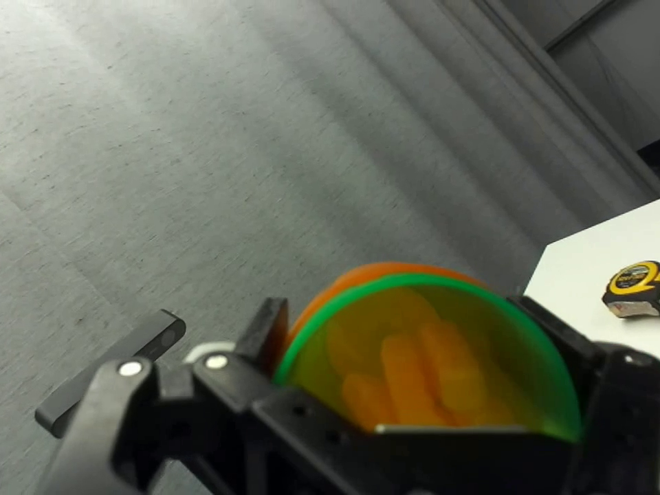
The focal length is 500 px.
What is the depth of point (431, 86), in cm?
171.7
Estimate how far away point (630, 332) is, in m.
0.642
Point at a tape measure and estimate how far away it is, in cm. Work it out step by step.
Location: (644, 294)
Endpoints: (642, 262), (643, 315)
Size in the image = sqrt((643 - 642)^2 + (315 - 262)^2) = 53 px
True size: about 7.1 cm
Depth = focal length * true size / size in the image = 500 * 7.1 / 53 = 67.0 cm
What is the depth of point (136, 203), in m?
1.142
